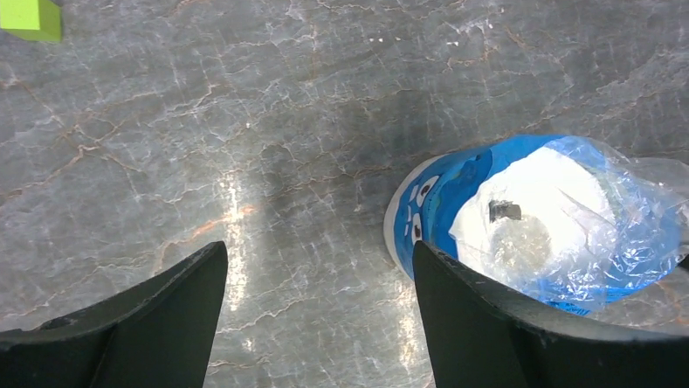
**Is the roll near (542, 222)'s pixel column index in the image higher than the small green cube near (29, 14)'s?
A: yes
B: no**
A

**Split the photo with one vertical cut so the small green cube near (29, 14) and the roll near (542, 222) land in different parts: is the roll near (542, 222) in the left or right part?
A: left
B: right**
B

